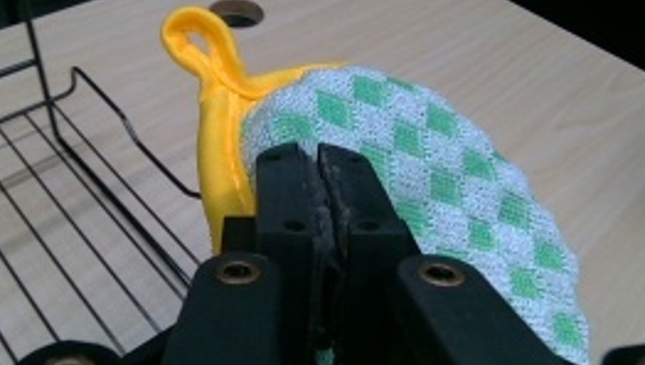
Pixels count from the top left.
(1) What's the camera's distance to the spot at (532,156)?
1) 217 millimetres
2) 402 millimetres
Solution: 2
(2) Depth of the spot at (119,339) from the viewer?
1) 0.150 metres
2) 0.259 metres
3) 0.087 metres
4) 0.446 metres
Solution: 2
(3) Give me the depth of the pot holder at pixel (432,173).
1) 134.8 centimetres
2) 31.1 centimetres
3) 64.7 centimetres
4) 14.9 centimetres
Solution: 4
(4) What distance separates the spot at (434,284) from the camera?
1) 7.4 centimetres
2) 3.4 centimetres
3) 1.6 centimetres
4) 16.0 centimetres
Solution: 1
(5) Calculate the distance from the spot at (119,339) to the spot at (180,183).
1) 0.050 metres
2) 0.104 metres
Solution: 2
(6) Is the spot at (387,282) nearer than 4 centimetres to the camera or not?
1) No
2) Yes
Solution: 1
